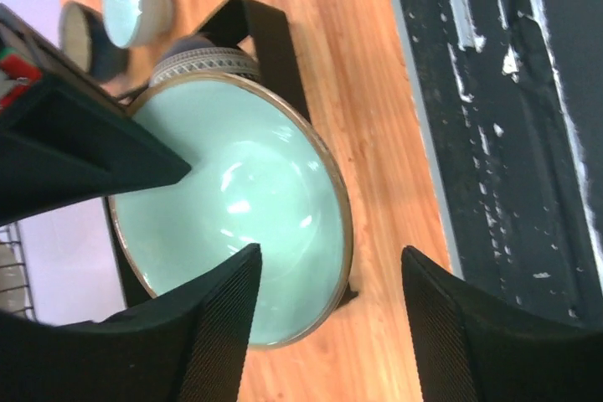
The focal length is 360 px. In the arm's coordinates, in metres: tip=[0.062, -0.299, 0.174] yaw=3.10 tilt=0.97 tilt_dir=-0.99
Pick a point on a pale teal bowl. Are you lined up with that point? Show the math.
Pale teal bowl: pixel (260, 194)
Where the gripper would land if lowered straight down: (330, 249)
Gap right in the image ≈ -0.048 m
Gap up in the image ≈ 0.019 m
Image right, in the arm's axes = (cos(yaw), sin(yaw)) = (cos(3.10), sin(3.10)) = (-0.999, 0.042)
Image up, in the arm's axes = (-sin(yaw), cos(yaw)) = (-0.042, -0.999)
Move = gap right * image right + gap up * image up = -0.048 * (-0.999, 0.042) + 0.019 * (-0.042, -0.999) = (0.047, -0.021) m
Target = tip + move = (0.062, -0.299) + (0.047, -0.021) = (0.109, -0.320) m
Length of the move = sqrt(0.047^2 + (-0.021)^2) = 0.051 m
Lined up (within 0.02 m)? 0.051 >= 0.02, so no
